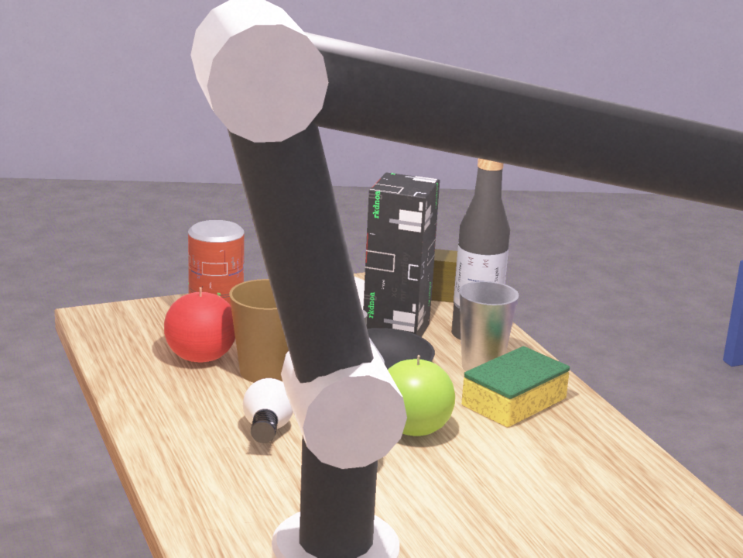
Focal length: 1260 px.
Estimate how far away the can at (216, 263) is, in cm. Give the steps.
Actual span ≈ 9.0 cm
Opposite edges: (216, 220), (216, 294)
Apparent span = 294 − 220 = 74 px
Depth = focal length × actual span / apparent span = 1260 × 9.0 / 74 = 153.2 cm
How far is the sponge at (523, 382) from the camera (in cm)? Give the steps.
Actual span ≈ 11.9 cm
Opposite edges: (468, 407), (565, 364)
Apparent span = √((565 − 468)² + (407 − 364)²) = 106 px
Depth = focal length × actual span / apparent span = 1260 × 11.9 / 106 = 141.5 cm
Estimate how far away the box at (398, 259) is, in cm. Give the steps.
Actual span ≈ 18.2 cm
Opposite edges: (394, 329), (405, 175)
Apparent span = √((405 − 394)² + (329 − 175)²) = 154 px
Depth = focal length × actual span / apparent span = 1260 × 18.2 / 154 = 148.9 cm
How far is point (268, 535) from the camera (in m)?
1.14
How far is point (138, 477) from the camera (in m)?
1.22
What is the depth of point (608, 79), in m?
3.88
